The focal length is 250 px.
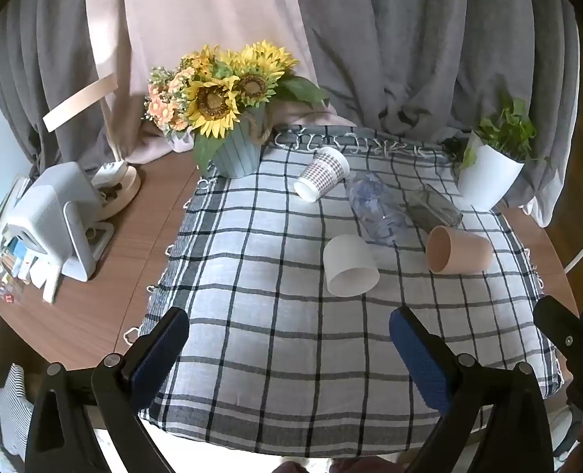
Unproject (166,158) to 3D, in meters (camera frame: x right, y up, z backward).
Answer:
(-0.345, 0.217, -0.592)

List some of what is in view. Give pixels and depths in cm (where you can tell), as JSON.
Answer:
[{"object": "wooden table", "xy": [148, 216], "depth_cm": 44.5}, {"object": "pink cup", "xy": [460, 256], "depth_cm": 29.4}, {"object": "white plant pot", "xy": [487, 176], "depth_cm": 37.6}, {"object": "checked cloth", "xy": [275, 351], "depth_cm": 27.9}, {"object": "grey glass", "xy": [432, 207]}, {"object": "white cup", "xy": [350, 265], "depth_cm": 28.3}]

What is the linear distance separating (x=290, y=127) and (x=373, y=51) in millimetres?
272

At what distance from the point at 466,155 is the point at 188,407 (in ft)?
2.03

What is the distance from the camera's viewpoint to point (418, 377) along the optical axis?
0.07 meters

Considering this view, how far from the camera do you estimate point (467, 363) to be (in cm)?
5.9

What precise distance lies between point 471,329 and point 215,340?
1.212ft

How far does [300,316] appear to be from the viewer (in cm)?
31.0

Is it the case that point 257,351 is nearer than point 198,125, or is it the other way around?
point 257,351

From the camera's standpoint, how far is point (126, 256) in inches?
14.92

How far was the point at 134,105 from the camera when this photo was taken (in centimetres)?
49.9

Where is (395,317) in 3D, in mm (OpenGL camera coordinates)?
(47, -36, -98)

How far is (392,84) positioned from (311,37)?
21.7 centimetres

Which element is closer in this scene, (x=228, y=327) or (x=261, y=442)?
(x=261, y=442)

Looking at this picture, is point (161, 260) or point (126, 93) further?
point (126, 93)

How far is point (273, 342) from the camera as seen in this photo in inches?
11.31

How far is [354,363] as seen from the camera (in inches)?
10.46

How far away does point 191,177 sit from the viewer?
525mm
